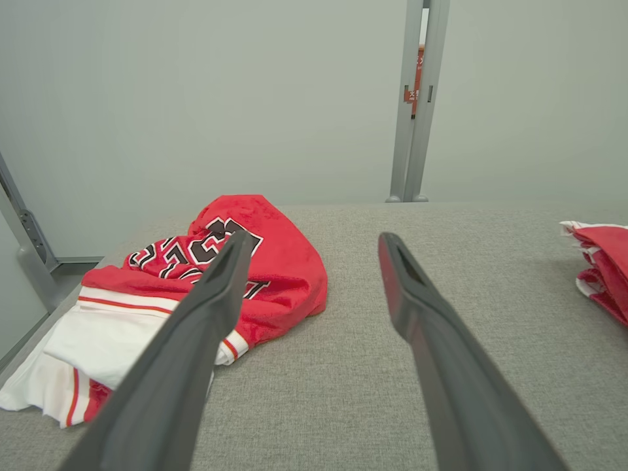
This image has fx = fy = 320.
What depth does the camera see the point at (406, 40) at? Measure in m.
The depth of the point at (406, 40) is 0.638 m.
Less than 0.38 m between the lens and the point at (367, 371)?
yes
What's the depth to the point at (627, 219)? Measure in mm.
In this image, the depth of the point at (627, 219) is roughly 440 mm.
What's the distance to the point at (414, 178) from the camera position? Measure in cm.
The point at (414, 178) appears at a camera distance of 79.9 cm.
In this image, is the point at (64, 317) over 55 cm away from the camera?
no
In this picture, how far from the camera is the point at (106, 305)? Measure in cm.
Along the camera's viewing axis, the point at (106, 305) is 27.2 cm out.
